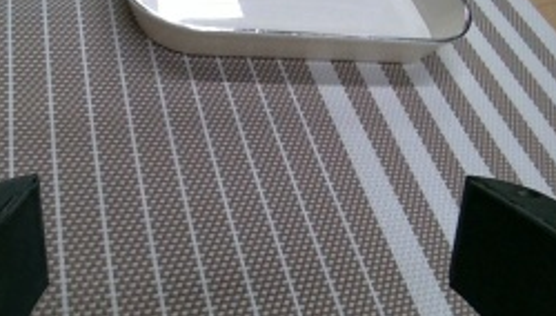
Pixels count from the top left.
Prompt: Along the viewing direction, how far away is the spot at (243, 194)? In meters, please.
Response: 0.156 m

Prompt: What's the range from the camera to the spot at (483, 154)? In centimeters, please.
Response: 20.2 cm

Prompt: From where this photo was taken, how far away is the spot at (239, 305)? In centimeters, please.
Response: 13.4 cm

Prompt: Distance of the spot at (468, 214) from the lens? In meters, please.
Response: 0.092 m

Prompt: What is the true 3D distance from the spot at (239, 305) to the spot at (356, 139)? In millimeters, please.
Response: 81 mm

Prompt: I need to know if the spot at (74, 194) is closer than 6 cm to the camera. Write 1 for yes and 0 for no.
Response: 0

